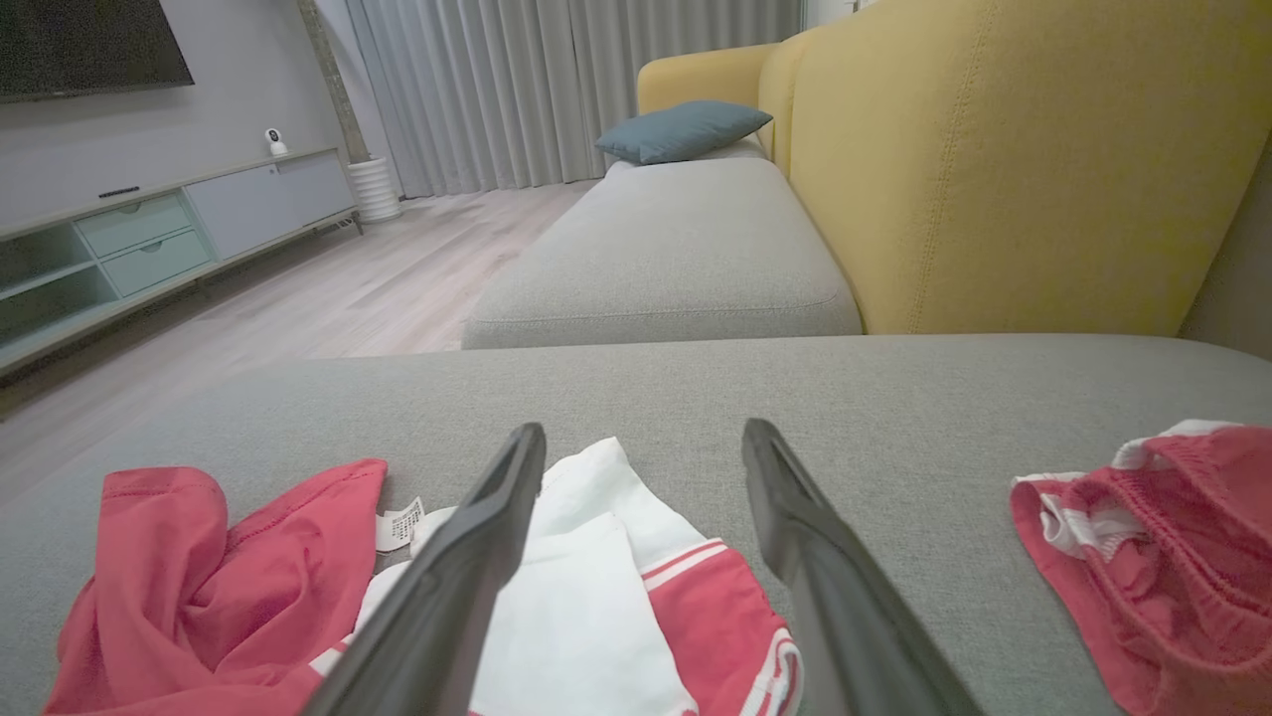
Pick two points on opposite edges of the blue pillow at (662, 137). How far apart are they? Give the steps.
Physical size ≈ 52.7 cm
Edge pixels: (608, 153), (759, 110)
Apparent size = √((759 - 608)² + (153 - 110)²) = 157 px
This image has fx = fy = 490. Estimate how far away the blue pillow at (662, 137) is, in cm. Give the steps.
Depth = focal length · physical size / apparent size = 490 · 52.7 / 157 = 164.5 cm
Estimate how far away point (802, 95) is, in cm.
118.6
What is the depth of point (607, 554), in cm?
23.7
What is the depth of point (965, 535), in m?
0.239
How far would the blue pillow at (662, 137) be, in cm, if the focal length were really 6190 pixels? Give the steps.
Depth = focal length · physical size / apparent size = 6190 · 52.7 / 157 = 2077.8 cm
